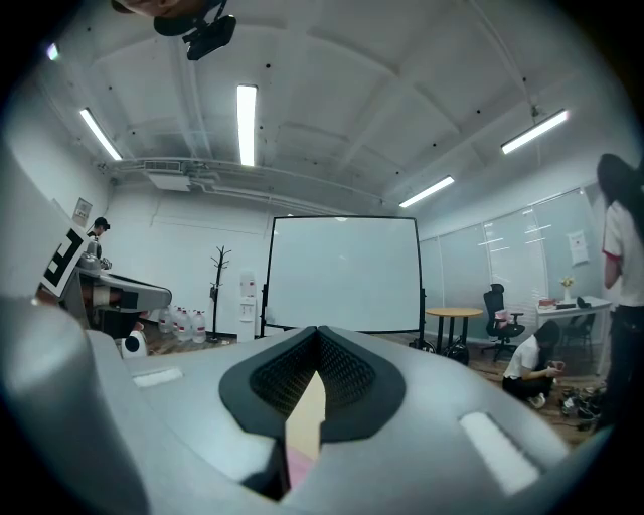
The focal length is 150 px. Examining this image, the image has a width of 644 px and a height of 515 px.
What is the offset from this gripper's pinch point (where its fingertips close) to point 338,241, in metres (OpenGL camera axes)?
(0.156, 0.139, -1.049)

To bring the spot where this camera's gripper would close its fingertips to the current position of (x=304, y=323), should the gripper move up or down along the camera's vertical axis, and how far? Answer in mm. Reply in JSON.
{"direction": "down", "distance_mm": 466}

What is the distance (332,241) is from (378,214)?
3381 millimetres

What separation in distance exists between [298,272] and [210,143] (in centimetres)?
306.2

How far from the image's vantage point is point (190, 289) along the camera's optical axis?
2292mm

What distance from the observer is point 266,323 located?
108.7 cm

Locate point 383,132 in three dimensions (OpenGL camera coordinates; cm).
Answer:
(116.0, 216.6, -218.3)

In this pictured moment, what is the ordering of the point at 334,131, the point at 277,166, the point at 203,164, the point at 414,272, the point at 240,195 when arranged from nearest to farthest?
the point at 414,272
the point at 203,164
the point at 334,131
the point at 240,195
the point at 277,166

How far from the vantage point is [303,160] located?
118.64 inches

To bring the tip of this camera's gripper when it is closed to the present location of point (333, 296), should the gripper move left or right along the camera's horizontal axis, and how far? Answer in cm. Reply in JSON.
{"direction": "right", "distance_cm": 11.2}

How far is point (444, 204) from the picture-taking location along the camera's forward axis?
300.9cm

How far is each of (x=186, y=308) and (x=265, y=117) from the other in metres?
3.62

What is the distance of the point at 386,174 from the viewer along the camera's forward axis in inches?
127.97

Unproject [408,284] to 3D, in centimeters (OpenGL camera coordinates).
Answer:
(66.6, -23.3, -103.5)

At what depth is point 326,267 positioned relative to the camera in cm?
112.8

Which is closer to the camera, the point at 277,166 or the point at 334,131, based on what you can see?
the point at 334,131

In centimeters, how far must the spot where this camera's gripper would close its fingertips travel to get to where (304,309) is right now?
104.6

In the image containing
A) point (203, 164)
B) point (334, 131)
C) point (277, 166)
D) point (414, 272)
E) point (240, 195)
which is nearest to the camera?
point (414, 272)

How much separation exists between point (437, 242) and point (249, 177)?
4609 millimetres

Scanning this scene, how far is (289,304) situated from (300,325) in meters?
0.18

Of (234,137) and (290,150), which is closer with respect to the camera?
(234,137)

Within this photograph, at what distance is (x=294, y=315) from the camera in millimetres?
1081

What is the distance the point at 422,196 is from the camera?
8.184 feet

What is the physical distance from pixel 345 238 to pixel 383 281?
42.8cm

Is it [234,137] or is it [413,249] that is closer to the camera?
[413,249]

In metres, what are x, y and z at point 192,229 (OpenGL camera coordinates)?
(-2.580, 0.476, -2.573)

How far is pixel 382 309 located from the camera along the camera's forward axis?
1.02 m
